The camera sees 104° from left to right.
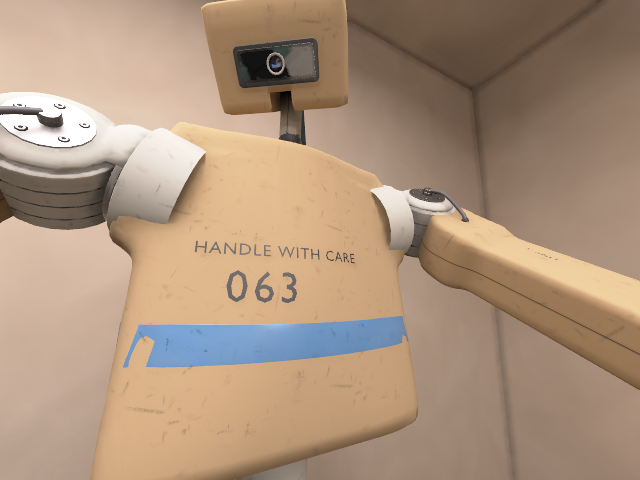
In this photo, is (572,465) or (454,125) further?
(454,125)

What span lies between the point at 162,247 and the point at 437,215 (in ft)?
1.205

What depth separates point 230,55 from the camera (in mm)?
327

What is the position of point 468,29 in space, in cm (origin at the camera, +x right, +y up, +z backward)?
(80.3, 113.8, -136.6)

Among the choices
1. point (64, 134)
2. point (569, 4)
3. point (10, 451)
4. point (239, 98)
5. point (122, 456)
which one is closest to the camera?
point (122, 456)

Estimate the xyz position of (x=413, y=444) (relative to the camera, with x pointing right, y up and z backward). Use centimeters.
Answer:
(40.1, -87.7, -108.4)

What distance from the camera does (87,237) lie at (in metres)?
0.711

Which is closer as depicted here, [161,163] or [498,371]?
[161,163]

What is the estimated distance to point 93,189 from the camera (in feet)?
0.775

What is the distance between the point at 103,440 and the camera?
0.621ft

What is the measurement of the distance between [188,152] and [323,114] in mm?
1027

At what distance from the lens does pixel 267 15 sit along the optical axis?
30.3cm

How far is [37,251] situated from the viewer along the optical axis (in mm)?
661

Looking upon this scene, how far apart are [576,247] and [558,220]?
0.153m

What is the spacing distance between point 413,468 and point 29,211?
1452 mm

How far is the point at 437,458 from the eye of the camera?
1.128 m

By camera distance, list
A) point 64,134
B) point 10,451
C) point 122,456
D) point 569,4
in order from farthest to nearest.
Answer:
point 569,4, point 10,451, point 64,134, point 122,456

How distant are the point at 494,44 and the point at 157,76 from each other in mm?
1750

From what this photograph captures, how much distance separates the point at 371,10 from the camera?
50.60 inches

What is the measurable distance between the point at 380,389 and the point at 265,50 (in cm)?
42.9

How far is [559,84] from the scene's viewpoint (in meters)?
1.329

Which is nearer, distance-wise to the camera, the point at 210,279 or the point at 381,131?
the point at 210,279

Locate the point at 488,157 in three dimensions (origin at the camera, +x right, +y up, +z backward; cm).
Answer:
(108.3, 53.0, -162.3)
